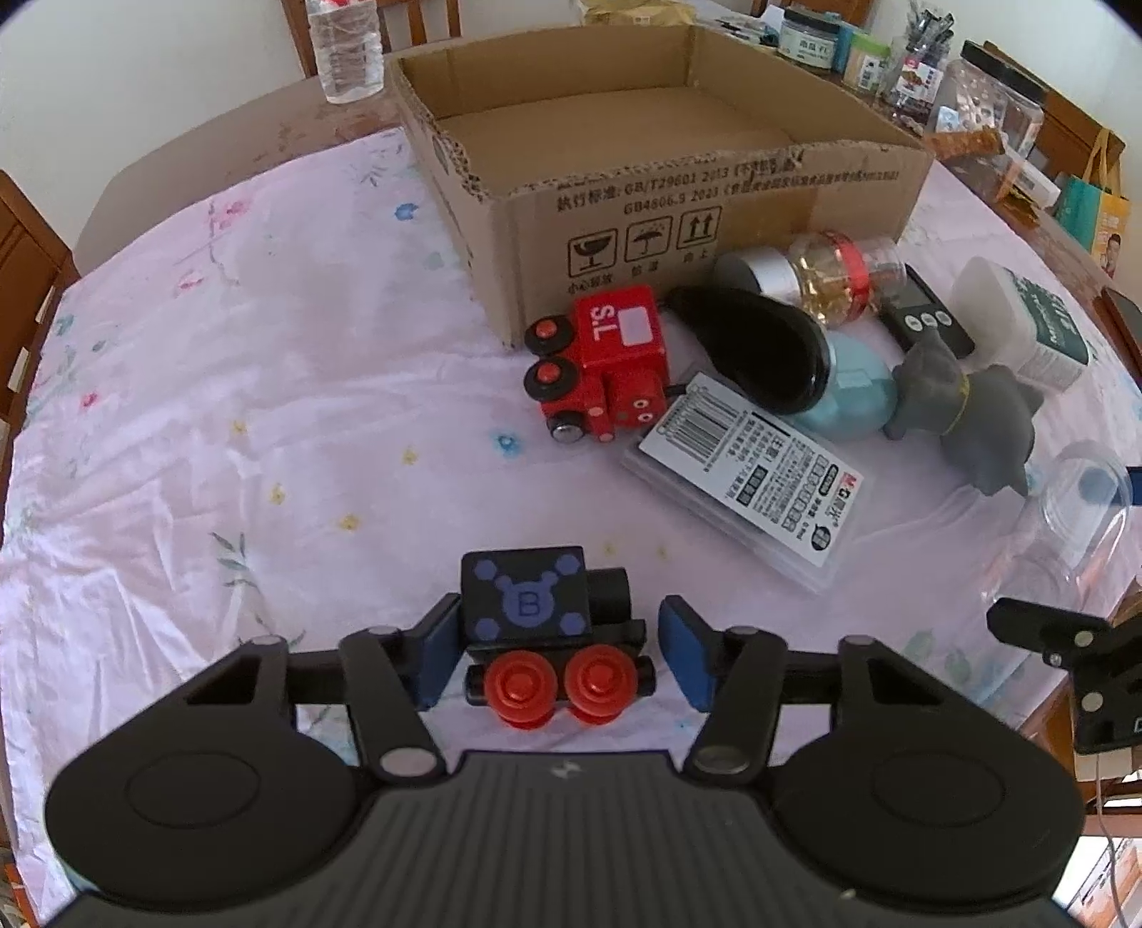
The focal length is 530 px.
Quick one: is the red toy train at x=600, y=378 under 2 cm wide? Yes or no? no
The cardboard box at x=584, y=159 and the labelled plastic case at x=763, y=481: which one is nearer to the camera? labelled plastic case
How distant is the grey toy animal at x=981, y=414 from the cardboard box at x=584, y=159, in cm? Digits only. 25
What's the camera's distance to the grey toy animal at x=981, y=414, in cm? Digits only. 16
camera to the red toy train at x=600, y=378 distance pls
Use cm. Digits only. 18
